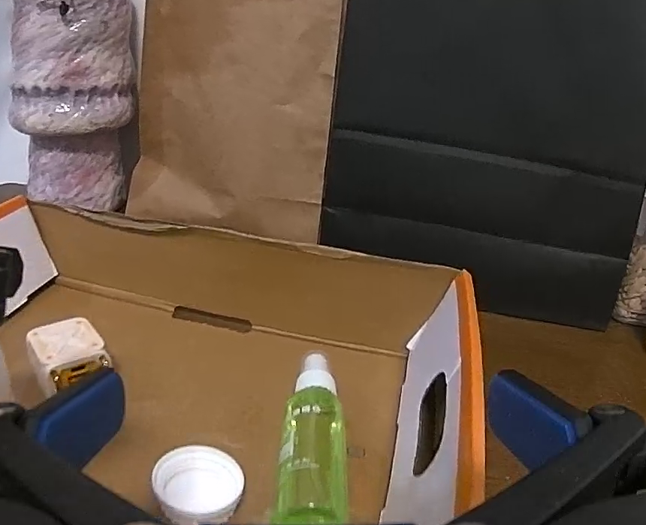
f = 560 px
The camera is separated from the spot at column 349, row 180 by 44 centimeters.
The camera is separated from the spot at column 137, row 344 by 36 centimeters.
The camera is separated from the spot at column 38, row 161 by 51 centimeters.
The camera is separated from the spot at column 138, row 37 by 55 centimeters.
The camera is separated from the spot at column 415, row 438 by 27 centimeters.
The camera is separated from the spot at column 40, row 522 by 5 centimeters.
